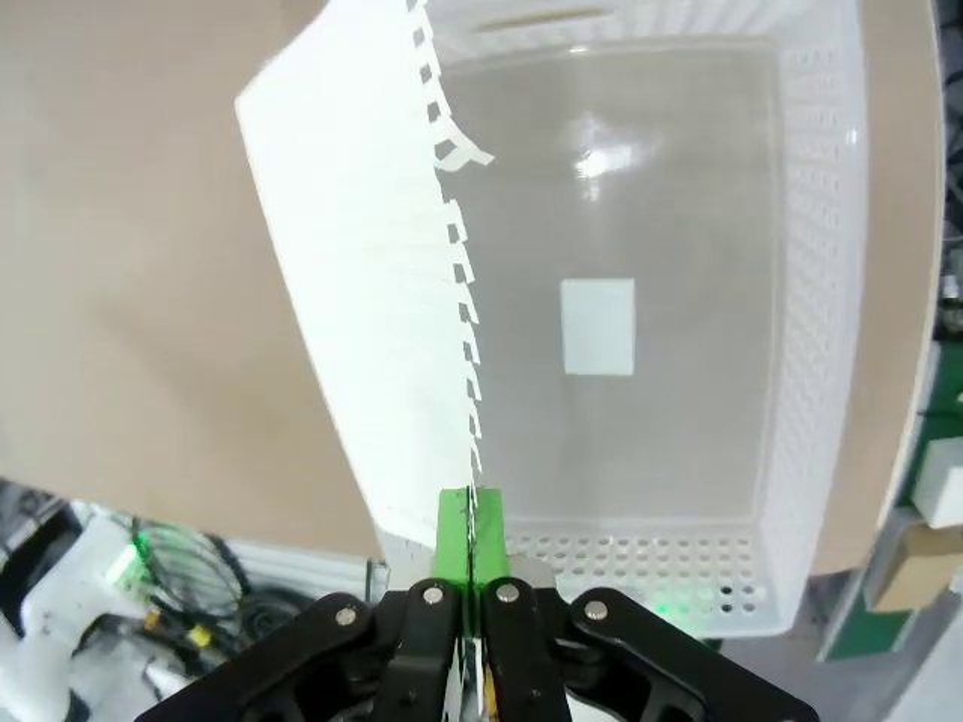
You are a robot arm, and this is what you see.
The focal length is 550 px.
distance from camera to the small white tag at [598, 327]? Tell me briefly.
Close to 26.4cm.
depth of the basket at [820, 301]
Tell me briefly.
It's about 18.5cm away.
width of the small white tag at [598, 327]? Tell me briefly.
About 3.6cm, judging by the image.
